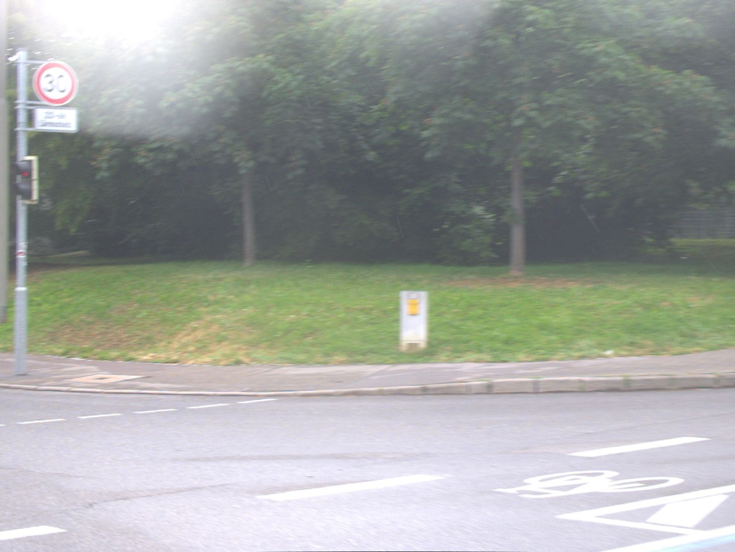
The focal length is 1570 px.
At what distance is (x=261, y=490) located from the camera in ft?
35.8

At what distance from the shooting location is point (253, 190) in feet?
111

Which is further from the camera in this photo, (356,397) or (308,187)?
(308,187)

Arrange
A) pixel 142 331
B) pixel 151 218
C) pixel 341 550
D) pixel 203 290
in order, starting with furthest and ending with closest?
pixel 151 218 > pixel 203 290 > pixel 142 331 > pixel 341 550

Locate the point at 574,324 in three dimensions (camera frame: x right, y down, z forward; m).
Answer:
(2.95, 0.69, 22.41)

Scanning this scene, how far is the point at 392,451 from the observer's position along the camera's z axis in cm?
1305

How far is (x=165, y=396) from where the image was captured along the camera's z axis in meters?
19.0

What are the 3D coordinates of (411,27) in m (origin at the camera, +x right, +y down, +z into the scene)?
(0.72, -4.02, 25.65)

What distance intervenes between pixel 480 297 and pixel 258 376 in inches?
187

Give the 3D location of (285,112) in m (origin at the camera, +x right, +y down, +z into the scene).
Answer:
(-1.53, -3.01, 29.30)

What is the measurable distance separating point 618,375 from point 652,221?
17465 mm

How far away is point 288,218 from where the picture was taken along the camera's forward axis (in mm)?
33788

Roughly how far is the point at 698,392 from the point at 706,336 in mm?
4473

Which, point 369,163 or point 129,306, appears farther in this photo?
point 369,163

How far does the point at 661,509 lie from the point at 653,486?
0.91 m

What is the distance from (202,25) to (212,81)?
194 cm

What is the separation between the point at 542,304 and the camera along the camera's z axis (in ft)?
77.6

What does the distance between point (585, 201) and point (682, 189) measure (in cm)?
330

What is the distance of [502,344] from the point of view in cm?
2177

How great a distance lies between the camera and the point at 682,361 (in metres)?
20.6

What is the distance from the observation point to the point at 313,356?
72.5 feet

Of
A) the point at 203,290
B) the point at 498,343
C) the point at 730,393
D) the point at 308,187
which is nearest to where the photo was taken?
the point at 730,393

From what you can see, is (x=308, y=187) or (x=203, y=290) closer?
(x=203, y=290)
